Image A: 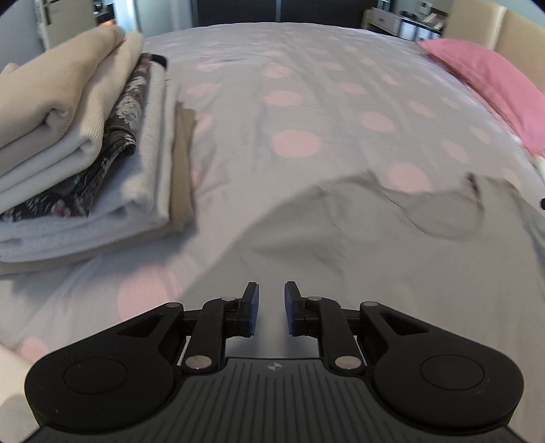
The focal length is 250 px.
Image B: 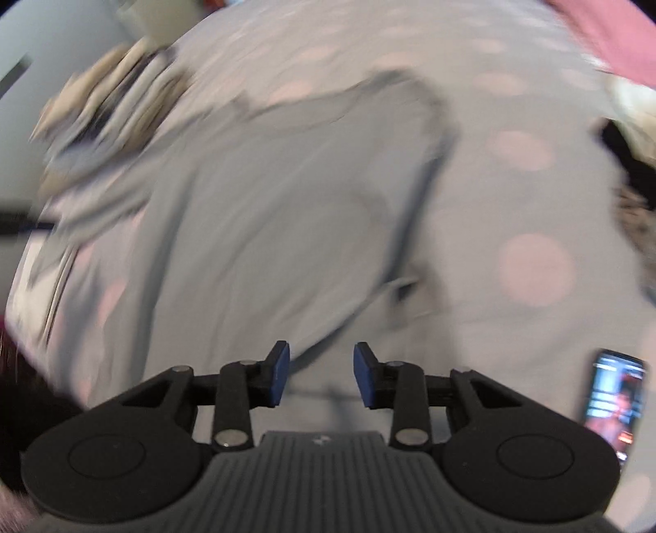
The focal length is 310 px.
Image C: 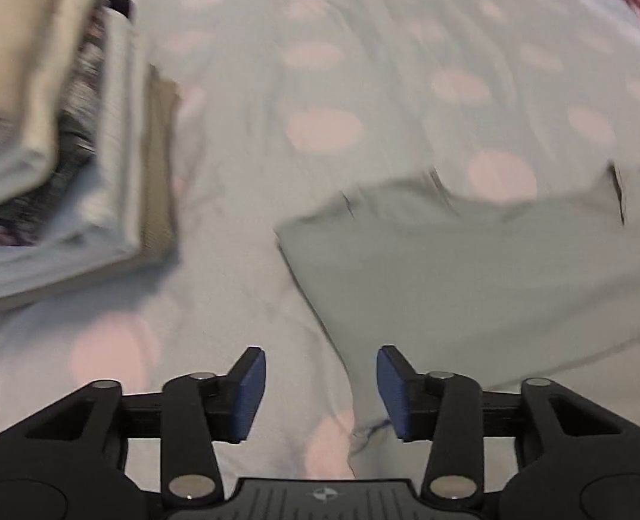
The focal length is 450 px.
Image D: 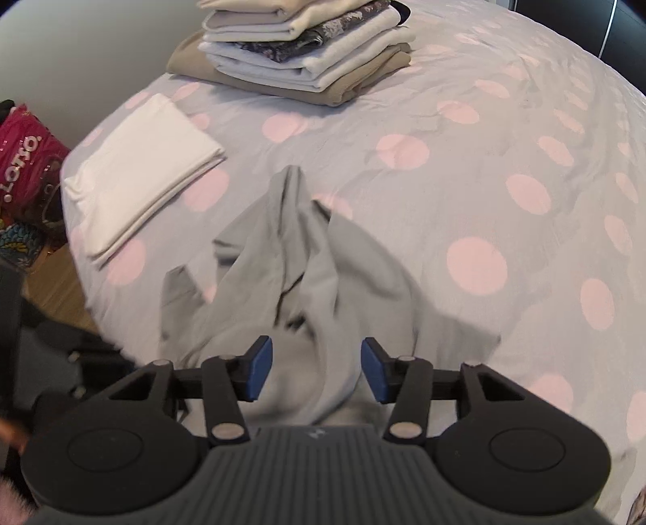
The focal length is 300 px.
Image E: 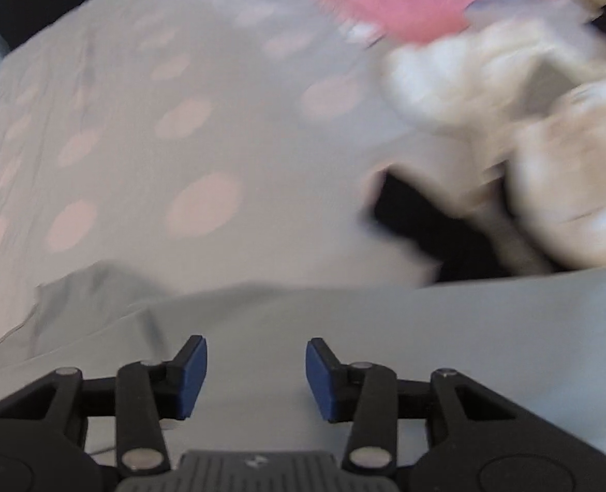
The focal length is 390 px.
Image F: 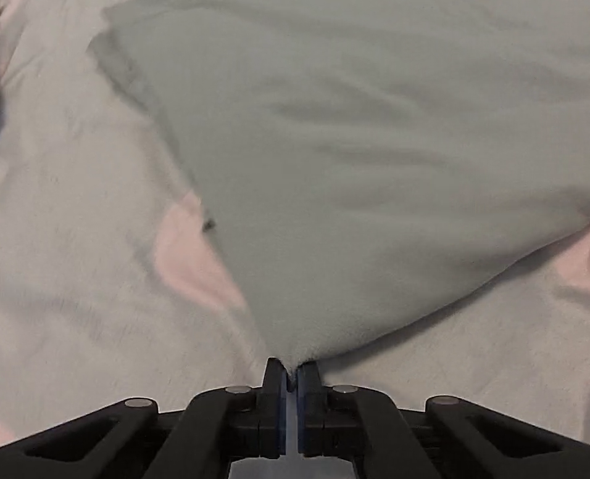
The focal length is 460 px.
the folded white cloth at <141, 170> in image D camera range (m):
0.349
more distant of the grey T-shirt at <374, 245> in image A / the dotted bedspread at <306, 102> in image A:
dotted bedspread
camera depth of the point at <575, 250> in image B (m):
0.202
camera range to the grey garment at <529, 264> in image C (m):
0.325
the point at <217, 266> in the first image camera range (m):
0.232
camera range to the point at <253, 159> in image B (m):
0.344
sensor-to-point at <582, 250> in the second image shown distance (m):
0.200
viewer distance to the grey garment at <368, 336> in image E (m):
0.258
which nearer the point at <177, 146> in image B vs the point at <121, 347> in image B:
point at <121, 347> in image B
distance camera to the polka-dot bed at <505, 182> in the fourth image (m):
0.289
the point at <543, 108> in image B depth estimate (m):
0.267
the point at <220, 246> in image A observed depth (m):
0.244
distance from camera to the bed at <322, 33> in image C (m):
0.521
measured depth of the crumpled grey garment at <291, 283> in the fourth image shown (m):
0.256
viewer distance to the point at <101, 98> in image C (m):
0.262
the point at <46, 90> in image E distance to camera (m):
0.602
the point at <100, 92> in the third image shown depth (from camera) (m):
0.264
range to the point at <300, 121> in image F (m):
0.211
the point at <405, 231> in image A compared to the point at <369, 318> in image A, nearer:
point at <369, 318> in image A
